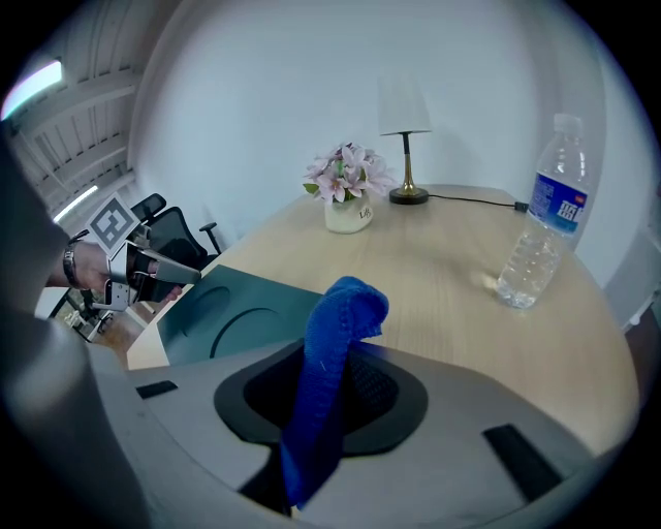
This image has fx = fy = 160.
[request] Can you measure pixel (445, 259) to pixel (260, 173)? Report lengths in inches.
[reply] Just about 41.8 in.
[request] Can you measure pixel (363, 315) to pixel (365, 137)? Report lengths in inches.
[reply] Just about 29.6 in.
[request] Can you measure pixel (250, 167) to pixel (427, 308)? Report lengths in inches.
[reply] Just about 45.9 in.
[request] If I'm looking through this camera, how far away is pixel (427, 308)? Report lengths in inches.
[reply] 6.9 in, roughly.
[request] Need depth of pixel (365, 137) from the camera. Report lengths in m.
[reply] Close to 0.556 m.
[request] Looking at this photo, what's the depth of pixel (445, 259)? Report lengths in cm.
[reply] 22.9 cm, roughly.
